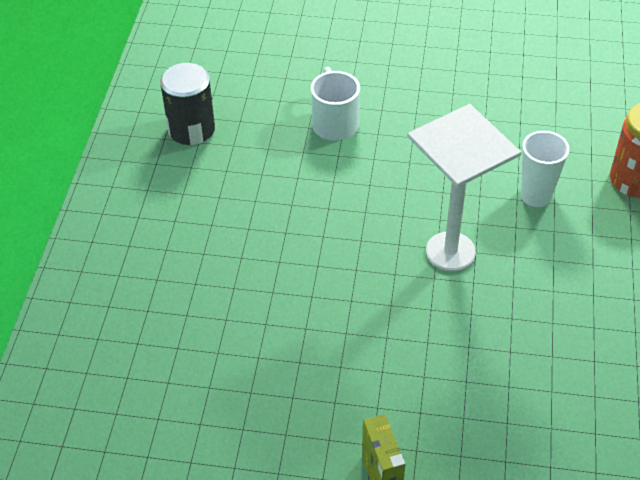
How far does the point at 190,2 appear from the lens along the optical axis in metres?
1.961

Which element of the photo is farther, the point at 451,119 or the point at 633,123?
the point at 633,123

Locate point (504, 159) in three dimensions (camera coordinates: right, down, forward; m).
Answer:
(0.231, -0.101, 1.396)

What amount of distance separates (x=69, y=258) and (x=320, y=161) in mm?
404

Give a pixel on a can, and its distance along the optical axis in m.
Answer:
(188, 103), 1.660 m

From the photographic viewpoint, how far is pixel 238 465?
54.05 inches

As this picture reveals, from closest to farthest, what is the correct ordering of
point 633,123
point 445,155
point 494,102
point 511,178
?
point 445,155, point 633,123, point 511,178, point 494,102

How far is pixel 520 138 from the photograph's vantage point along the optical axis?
173.3 cm

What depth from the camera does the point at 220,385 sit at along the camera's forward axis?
1.448 metres

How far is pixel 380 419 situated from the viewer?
131.1 cm

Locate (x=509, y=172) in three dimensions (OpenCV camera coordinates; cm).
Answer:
(28.7, -10.2, 168.7)

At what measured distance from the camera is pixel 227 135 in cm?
174.5

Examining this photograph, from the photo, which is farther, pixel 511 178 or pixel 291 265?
pixel 511 178

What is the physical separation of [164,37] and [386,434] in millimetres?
898

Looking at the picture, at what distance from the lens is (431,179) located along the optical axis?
5.509 feet

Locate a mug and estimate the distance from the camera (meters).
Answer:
[335,115], 1.694 meters

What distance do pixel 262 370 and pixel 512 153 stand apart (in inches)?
16.82

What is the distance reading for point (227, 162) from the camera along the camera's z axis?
170.7 cm

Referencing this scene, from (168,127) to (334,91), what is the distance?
0.265 metres
